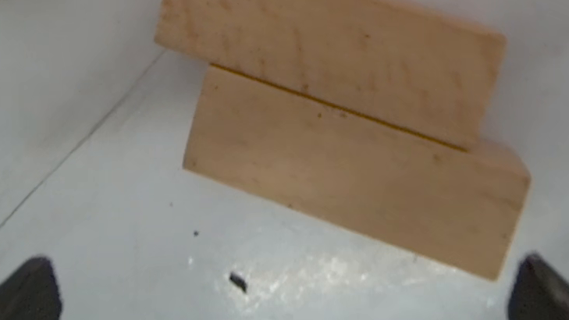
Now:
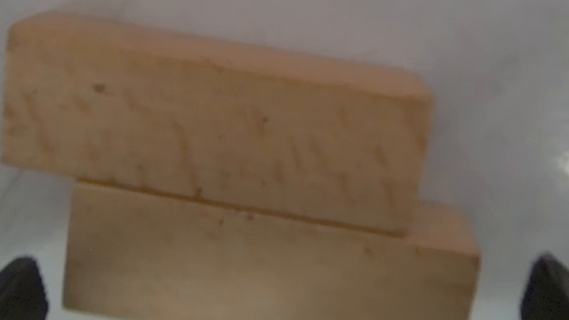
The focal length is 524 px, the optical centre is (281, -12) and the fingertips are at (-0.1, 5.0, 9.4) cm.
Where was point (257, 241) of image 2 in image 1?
[346, 135]
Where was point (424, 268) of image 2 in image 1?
[481, 180]
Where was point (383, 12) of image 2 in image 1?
out of view
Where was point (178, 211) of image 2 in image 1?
[286, 102]
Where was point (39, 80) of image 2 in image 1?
out of view
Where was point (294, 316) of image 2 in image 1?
[368, 204]
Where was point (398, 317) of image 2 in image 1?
[454, 218]
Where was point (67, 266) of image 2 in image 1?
[191, 133]
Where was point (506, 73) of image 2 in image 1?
[563, 39]
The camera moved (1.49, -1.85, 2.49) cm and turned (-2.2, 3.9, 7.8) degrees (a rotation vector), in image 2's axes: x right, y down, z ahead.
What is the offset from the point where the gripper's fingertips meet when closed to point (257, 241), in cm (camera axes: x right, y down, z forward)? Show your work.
Same point in image 1: (346, 135)
Lens distortion: small
Corrected for the turn = (346, 135) rotated by (2.2, -3.9, -7.8) degrees = (327, 105)
Shift in y = 105 - 241 = -136 px
Pixels from centre = 105 - (-12) = 117 px
Depth = (focal length × move down - pixels from centre × move ahead) / shift = (524 × (-1.85) - 117 × 2.49) / (-136) = (-969.4 - 291.33) / (-136) = -1260.73 / (-136) = 9.3 cm
Right of the camera ≈ -0.4 cm
Down from the camera ≈ 4.2 cm
Offset = (right, down, depth) - fingertips = (-0.4, 4.2, 9.3) - (-0.1, 5.0, 9.4) = (-0.3, -0.8, -0.1) cm
If I closed now, would that point be between the fingertips? yes
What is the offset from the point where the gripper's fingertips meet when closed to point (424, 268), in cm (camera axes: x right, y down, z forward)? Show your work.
Same point in image 1: (481, 180)
Lens distortion: small
Corrected for the turn = (481, 180) rotated by (2.2, -3.9, -7.8) degrees = (461, 128)
Shift in y = 128 - 268 = -140 px
Pixels from centre = 128 - (-12) = 140 px
Depth = (focal length × move down - pixels from centre × move ahead) / shift = (524 × (-1.85) - 140 × 2.49) / (-140) = (-969.4 - 348.6) / (-140) = -1318 / (-140) = 9.4 cm
Right of the camera ≈ 2.6 cm
Down from the camera ≈ 4.7 cm
Offset = (right, down, depth) - fingertips = (2.6, 4.7, 9.4) - (-0.1, 5.0, 9.4) = (2.7, -0.3, 0.0) cm
If I closed now, would that point be between the fingertips? maybe
